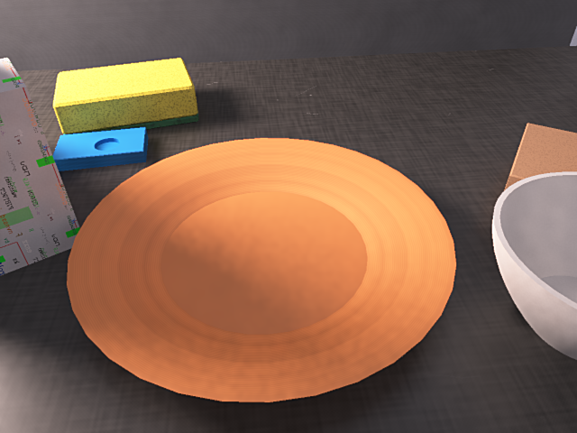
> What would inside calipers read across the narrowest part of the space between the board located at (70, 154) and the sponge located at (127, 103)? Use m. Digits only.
0.007
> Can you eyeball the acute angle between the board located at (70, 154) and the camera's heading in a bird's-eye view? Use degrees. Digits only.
79
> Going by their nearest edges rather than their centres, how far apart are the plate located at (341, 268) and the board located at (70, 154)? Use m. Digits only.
0.040
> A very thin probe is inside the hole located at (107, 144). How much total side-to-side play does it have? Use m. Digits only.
0.020
